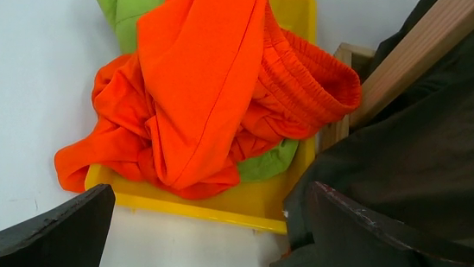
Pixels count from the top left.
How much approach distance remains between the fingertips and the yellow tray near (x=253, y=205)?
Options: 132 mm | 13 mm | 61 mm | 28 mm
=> 132 mm
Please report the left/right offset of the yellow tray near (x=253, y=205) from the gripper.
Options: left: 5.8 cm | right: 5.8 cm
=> right: 5.8 cm
